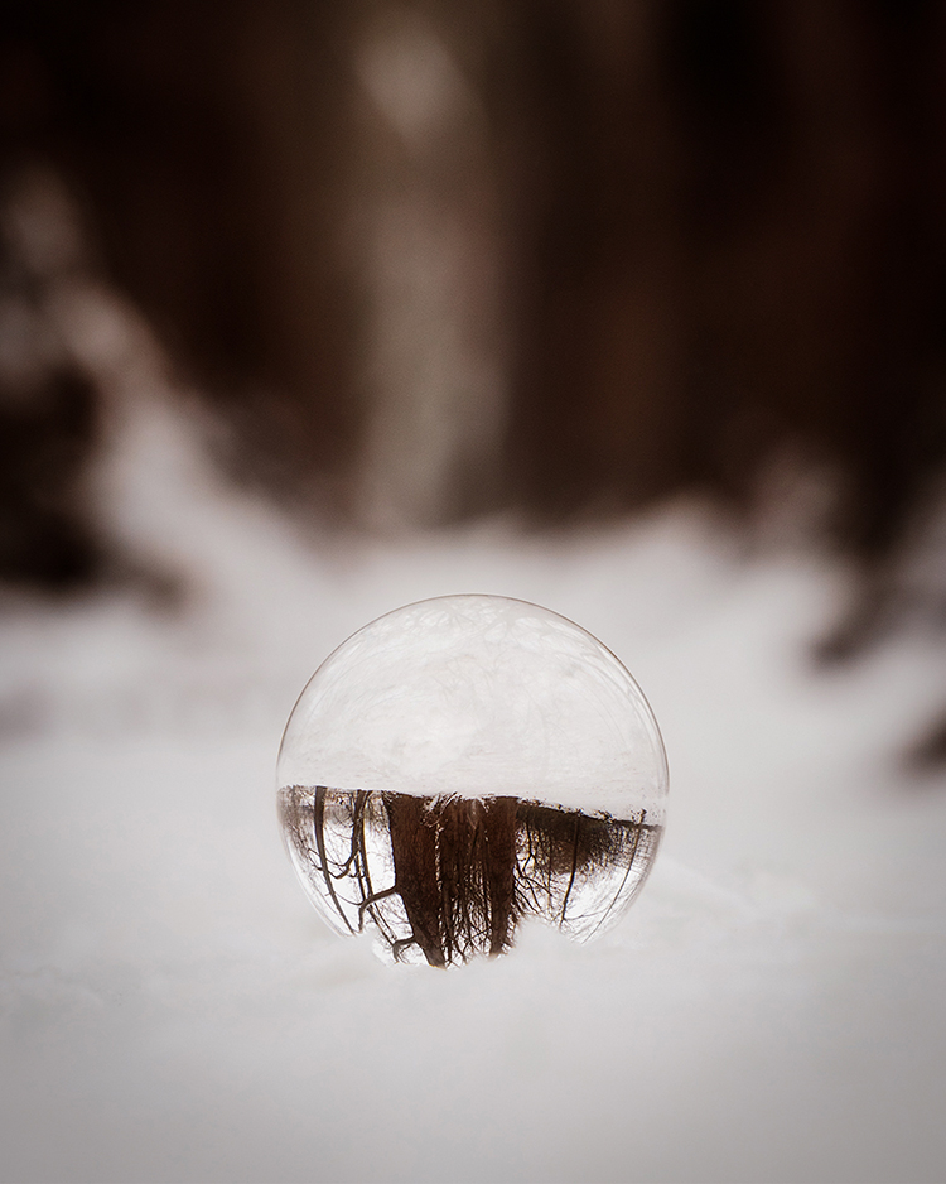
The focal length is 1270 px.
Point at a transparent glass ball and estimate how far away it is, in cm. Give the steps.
Position in the image: (471, 781)
Opposite edges: (281, 808), (664, 751)
Apparent size = √((664 − 281)² + (808 − 751)²) = 387 px
Actual size ≈ 7.9 cm
Depth = focal length × actual size / apparent size = 1270 × 7.9 / 387 = 25.9 cm
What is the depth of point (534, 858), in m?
0.258
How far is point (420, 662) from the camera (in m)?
0.260
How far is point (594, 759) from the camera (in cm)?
25.7
